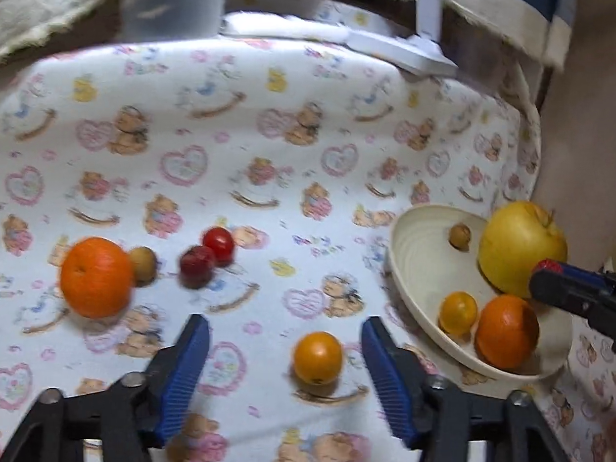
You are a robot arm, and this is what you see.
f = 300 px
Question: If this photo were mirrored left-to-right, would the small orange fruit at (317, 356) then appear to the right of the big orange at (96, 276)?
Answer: no

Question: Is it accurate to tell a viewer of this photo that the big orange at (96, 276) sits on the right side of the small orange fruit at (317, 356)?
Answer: no

